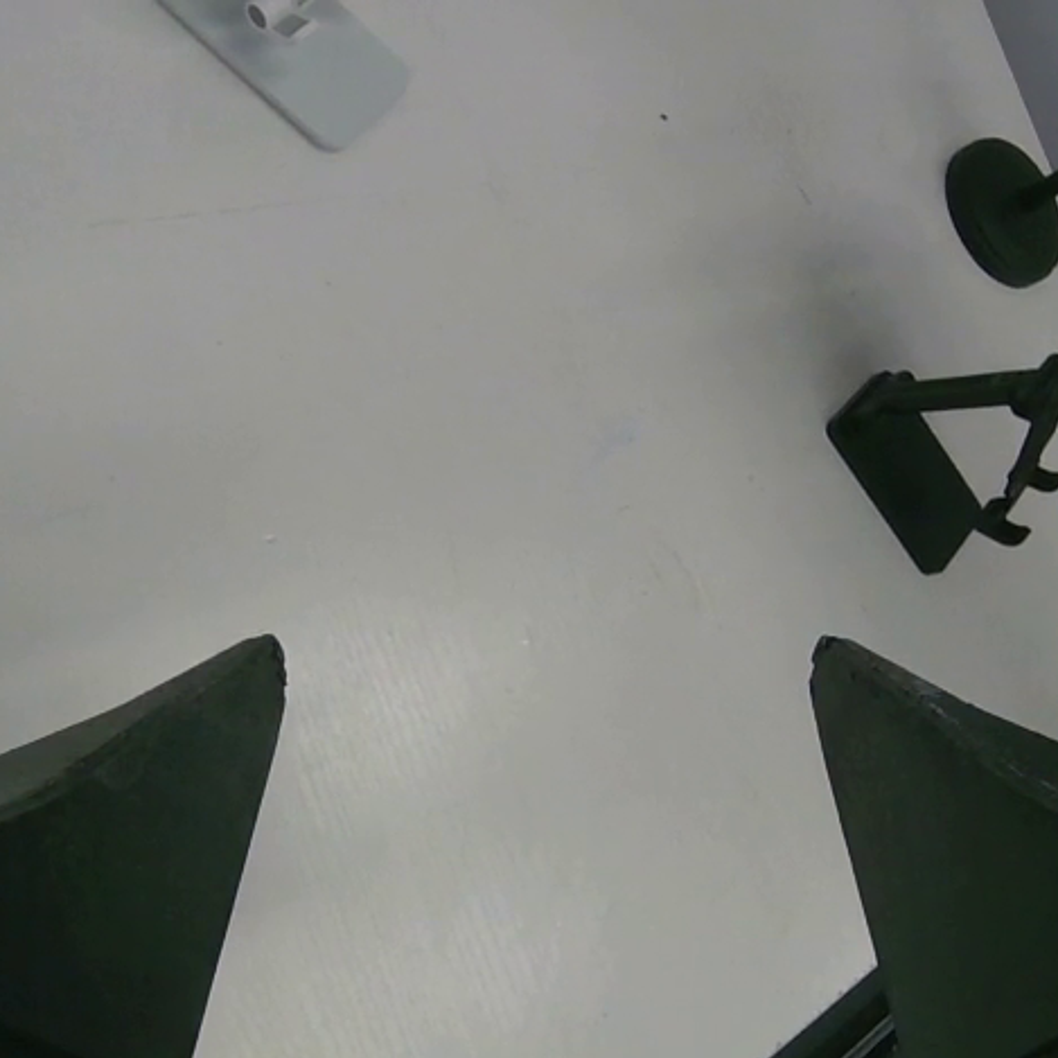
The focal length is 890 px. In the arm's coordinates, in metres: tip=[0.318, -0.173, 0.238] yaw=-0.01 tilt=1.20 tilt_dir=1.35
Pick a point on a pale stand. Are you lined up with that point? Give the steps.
Pale stand: at (289, 59)
Spot straight below the gripper: (273, 730)
Gap right in the image: about -0.021 m
Gap up in the image: about 0.293 m
Image right, in the arm's axes = (cos(yaw), sin(yaw)) = (cos(-0.01), sin(-0.01)) = (1.000, -0.010)
Image up, in the arm's axes = (-sin(yaw), cos(yaw)) = (0.010, 1.000)
Move = gap right * image right + gap up * image up = -0.021 * (1.000, -0.010) + 0.293 * (0.010, 1.000) = (-0.018, 0.293) m
New position = tip + move = (0.318, -0.173) + (-0.018, 0.293) = (0.300, 0.120) m
Length of the move = sqrt((-0.018)^2 + 0.293^2) = 0.294 m
Lined up (within 0.02 m)? 0.294 >= 0.02, so no
